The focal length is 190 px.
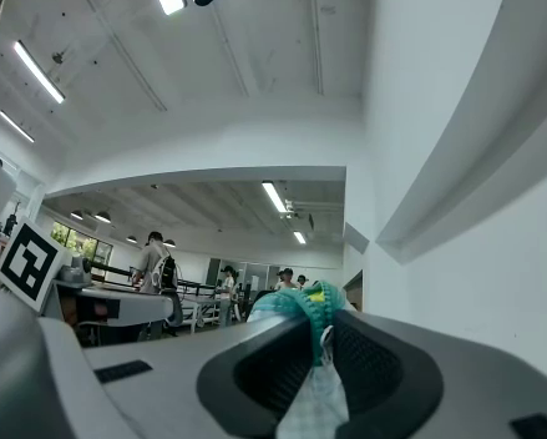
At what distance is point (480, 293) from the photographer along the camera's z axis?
0.912 feet

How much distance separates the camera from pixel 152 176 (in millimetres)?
2219

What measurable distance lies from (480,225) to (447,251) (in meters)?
0.190

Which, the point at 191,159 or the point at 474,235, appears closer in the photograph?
the point at 474,235

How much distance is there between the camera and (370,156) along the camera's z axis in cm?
120.6

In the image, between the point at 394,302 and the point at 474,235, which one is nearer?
the point at 474,235

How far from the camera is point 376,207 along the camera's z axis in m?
0.979

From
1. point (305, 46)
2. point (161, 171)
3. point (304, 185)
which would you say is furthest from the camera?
point (304, 185)

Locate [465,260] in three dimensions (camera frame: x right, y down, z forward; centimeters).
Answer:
(54.2, 12.5, 35.9)

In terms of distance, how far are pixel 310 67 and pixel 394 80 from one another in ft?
5.300

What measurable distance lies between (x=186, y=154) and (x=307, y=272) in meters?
4.623

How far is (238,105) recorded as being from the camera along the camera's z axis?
2.167 m

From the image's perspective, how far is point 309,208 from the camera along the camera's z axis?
12.432ft

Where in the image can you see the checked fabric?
[307,392]

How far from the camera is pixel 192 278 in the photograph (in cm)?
633.2

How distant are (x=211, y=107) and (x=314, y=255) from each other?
4.742 m

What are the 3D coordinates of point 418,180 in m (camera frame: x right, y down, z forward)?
(0.416, -0.118, 0.438)

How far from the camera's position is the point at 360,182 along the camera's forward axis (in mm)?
1202
